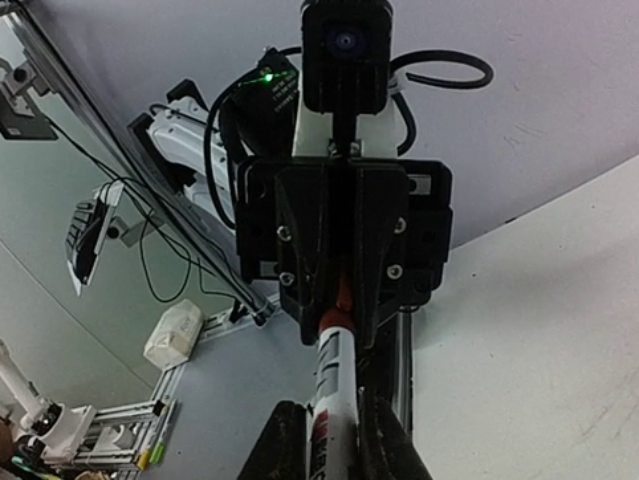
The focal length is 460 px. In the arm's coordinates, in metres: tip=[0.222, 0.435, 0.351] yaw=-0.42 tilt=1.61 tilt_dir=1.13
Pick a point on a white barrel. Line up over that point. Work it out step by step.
White barrel: pixel (338, 379)
Going straight down, the gripper lands at: (338, 418)
Error right in the image: about 0.002 m
Error up in the image: about 0.008 m
Image right, in the arm's axes = (cos(yaw), sin(yaw)) = (cos(-0.42), sin(-0.42)) = (0.913, -0.408)
Image up, in the arm's axes = (-sin(yaw), cos(yaw)) = (0.408, 0.913)
Move = error right * image right + error up * image up = 0.002 * (0.913, -0.408) + 0.008 * (0.408, 0.913) = (0.005, 0.006) m
New position = tip + move = (0.222, 0.435) + (0.005, 0.006) = (0.227, 0.441) m
Length of the move = sqrt(0.005^2 + 0.006^2) = 0.008 m
Lined up before the move (within 0.02 m)? 0.008 < 0.02, so yes
